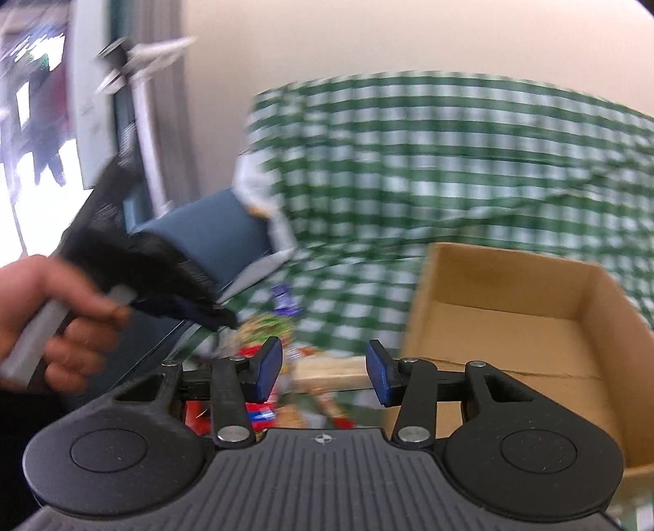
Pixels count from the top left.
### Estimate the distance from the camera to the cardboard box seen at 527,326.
Around 38.1 cm.

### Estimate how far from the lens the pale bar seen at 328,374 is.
Around 35.4 cm.

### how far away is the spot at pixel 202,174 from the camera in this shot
Around 102.5 cm.

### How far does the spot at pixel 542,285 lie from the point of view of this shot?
Around 37.0 cm.

